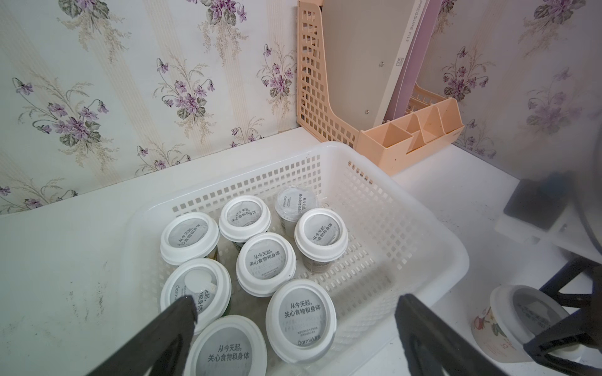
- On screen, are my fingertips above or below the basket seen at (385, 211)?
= Below.
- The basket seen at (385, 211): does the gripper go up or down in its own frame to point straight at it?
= down
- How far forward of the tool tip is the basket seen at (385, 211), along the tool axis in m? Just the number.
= 0.213
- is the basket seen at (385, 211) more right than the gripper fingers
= Yes.
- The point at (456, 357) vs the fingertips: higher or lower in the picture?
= Lower.
